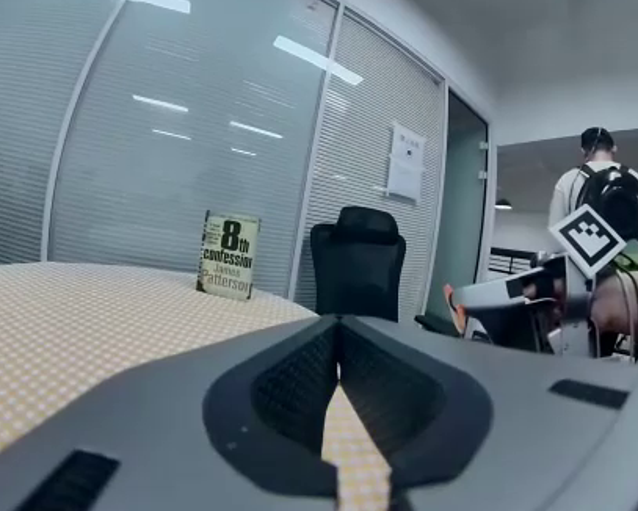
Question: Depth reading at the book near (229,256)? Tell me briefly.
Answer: 2.2 feet.

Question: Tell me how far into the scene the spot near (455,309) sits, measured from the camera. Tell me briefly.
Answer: The camera is 0.8 feet from the spot near (455,309).

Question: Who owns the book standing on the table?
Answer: I can't tell from the photo who owns the book.

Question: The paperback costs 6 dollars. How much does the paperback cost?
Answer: The paperback costs 6 dollars.

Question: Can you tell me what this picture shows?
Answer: It shows a gripper's view of a book standing on a checked tablecloth in an office, with a black chair, glass partitions and a person wearing a backpack in the background.

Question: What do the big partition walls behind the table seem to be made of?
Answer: They seem to be made of glass panels set in slim metal frames.

